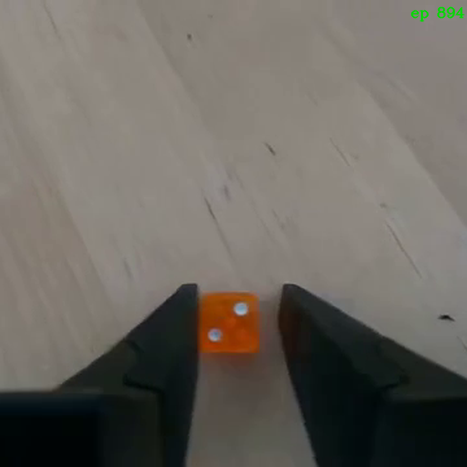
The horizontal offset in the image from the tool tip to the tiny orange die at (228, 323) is 0.2in to the left.
